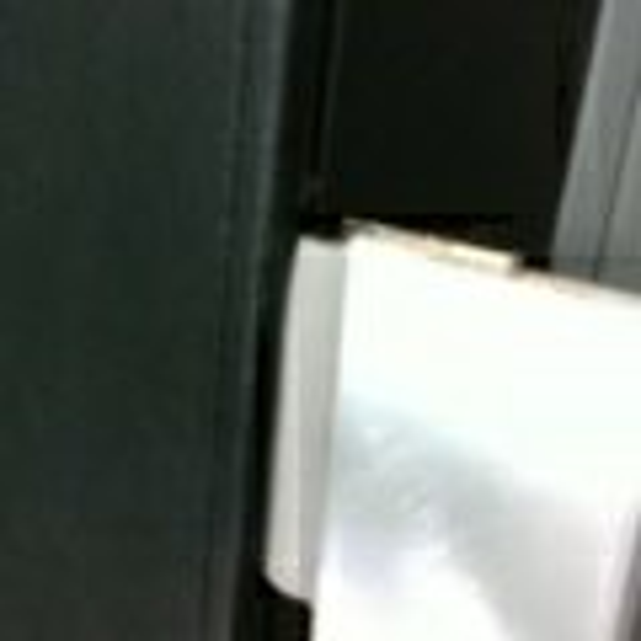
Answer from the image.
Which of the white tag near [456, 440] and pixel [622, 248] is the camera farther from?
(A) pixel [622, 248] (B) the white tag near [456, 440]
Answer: (A) pixel [622, 248]
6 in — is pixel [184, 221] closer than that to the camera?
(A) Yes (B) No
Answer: (A) Yes
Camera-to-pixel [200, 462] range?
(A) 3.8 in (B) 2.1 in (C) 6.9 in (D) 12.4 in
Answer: (A) 3.8 in
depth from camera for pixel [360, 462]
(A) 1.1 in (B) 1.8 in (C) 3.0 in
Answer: (C) 3.0 in
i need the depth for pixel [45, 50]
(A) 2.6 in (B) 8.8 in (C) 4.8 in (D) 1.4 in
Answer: (C) 4.8 in
